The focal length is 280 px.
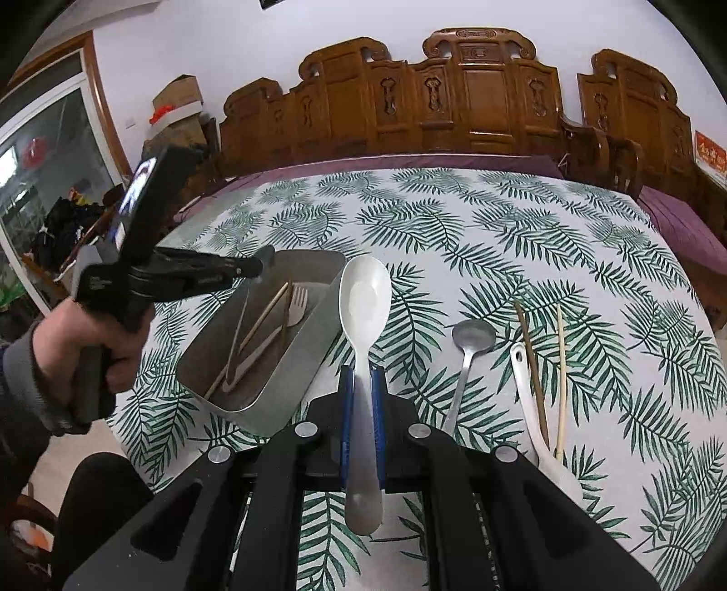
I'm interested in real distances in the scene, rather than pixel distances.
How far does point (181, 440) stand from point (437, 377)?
0.271m

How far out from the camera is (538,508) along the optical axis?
0.045 meters

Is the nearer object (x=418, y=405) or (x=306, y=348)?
(x=418, y=405)

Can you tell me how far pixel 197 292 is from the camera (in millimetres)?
163

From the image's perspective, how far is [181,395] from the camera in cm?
27.4

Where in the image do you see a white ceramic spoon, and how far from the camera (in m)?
(527, 391), 0.200 m

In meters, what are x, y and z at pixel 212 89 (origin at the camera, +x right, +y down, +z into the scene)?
(-1.118, -1.626, 1.390)

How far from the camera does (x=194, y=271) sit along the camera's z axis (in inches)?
6.11

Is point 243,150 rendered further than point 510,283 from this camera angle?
Yes

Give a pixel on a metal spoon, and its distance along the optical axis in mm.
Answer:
[473,341], 250 mm

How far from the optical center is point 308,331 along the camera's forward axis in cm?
24.5

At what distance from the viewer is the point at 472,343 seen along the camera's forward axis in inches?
9.81

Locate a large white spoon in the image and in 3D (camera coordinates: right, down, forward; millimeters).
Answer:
[365,300], at (2, -4, 166)

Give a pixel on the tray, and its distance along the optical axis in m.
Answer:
(273, 400), 0.208 m

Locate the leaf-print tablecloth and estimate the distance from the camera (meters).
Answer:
(500,227), 0.383 meters

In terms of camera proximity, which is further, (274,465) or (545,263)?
(545,263)

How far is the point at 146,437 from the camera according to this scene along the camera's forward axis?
0.233 meters

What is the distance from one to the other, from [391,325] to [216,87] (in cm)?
224.0

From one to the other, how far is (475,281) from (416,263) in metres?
0.082

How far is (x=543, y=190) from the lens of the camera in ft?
1.508

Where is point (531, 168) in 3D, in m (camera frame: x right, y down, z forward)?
(0.644, -0.522, 0.824)

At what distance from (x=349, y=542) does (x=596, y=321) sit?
0.316 meters
